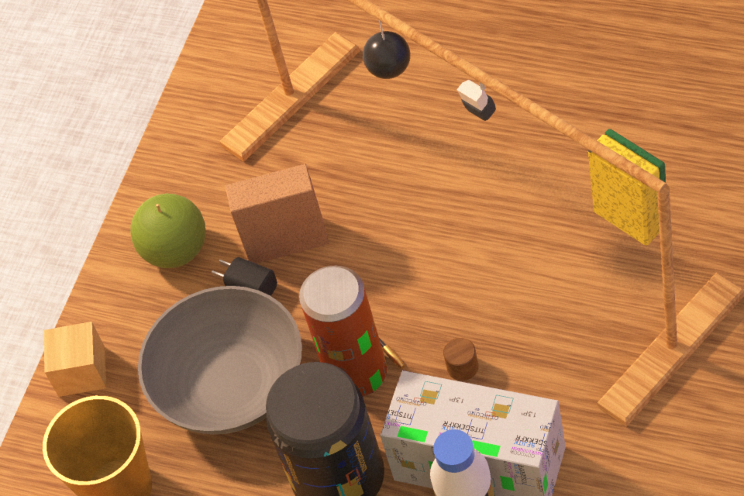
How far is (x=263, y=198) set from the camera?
1749 millimetres

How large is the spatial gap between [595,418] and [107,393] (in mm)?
424

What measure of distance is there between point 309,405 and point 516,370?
22.2cm

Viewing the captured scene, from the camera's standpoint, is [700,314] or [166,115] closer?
[700,314]

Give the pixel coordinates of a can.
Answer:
(343, 325)

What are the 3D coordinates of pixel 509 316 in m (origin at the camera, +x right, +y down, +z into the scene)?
(0.118, 0.059, 1.747)

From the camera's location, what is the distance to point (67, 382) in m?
1.75

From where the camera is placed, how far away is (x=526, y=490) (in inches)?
63.63

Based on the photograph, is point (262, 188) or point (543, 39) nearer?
point (262, 188)

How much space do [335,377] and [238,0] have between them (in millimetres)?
541

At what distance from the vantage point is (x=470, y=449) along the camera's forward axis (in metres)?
1.53

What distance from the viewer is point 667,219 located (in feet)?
5.03

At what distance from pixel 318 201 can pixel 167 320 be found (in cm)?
19.0

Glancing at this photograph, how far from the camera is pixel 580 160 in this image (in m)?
1.83

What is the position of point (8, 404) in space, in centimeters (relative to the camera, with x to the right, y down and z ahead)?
(-46.9, 20.3, 262.4)

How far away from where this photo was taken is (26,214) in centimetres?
279.0

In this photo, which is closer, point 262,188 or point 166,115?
point 262,188

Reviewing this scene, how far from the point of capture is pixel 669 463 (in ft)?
5.41
